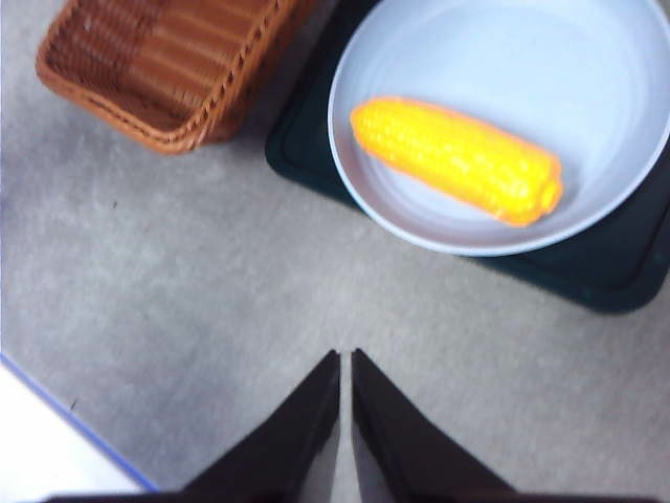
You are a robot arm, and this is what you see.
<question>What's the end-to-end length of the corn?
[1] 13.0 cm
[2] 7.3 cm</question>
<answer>[1] 13.0 cm</answer>
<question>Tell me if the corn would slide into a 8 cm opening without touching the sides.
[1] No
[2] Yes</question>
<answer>[2] Yes</answer>
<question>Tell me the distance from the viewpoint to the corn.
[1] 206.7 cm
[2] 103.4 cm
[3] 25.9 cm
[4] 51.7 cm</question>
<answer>[3] 25.9 cm</answer>
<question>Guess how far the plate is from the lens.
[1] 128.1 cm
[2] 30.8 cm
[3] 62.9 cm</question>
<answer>[2] 30.8 cm</answer>
